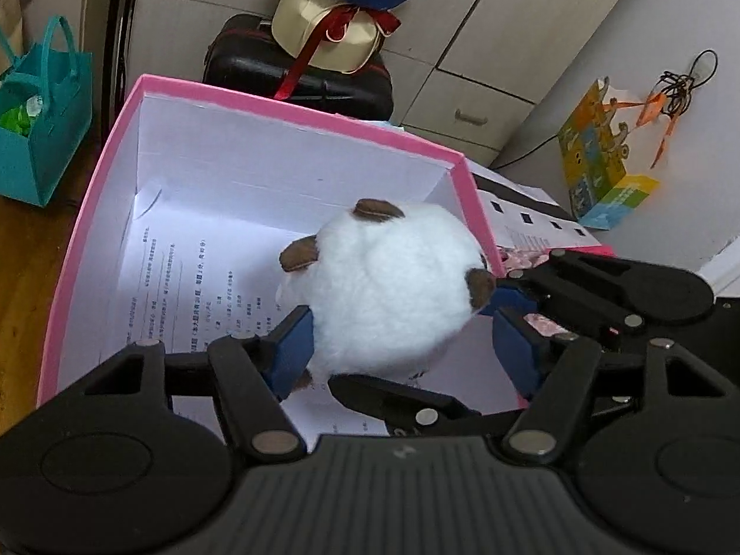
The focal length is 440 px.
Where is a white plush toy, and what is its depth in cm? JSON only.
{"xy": [391, 281], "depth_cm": 14.4}
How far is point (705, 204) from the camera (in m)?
0.686
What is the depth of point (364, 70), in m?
0.813
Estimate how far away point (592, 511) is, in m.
0.043
